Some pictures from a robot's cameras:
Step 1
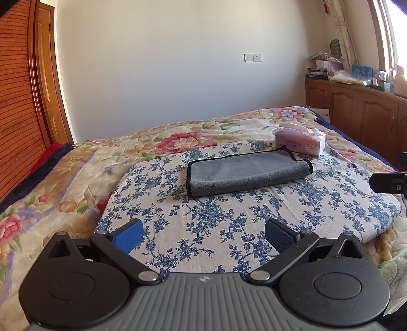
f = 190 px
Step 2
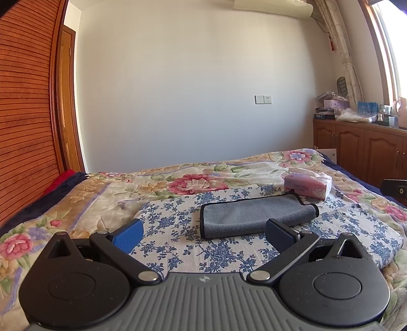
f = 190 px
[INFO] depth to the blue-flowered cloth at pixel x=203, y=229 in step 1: 320 mm
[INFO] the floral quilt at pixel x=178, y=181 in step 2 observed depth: 924 mm
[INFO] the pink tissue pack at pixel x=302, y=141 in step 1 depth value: 526 mm
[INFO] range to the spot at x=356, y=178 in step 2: 708 mm
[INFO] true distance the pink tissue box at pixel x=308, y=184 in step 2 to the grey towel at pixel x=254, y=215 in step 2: 227 mm
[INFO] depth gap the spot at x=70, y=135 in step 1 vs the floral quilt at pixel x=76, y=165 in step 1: 944 mm
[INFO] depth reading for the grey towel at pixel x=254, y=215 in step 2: 484 mm
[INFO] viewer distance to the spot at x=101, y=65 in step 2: 1513 mm
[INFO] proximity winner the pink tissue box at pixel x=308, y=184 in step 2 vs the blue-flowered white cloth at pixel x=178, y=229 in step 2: the blue-flowered white cloth
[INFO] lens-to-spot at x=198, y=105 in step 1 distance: 1721 mm
